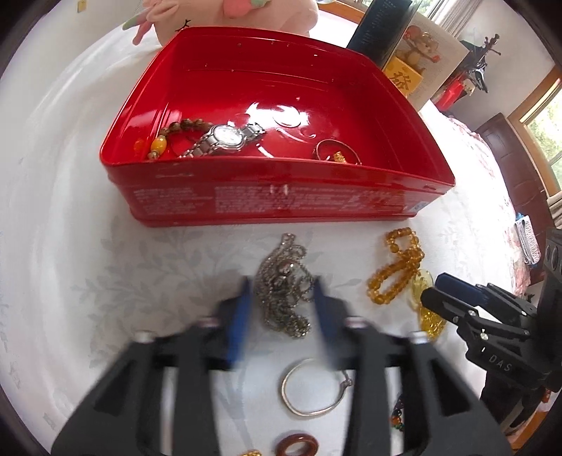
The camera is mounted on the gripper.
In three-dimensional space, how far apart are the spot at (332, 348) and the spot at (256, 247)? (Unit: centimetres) 9.2
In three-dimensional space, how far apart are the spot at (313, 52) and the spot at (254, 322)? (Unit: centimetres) 31.3
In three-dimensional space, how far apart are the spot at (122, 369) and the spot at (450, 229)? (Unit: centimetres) 31.8
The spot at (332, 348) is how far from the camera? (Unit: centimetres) 6.5
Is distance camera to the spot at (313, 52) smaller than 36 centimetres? yes
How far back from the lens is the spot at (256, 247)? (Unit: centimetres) 14.5
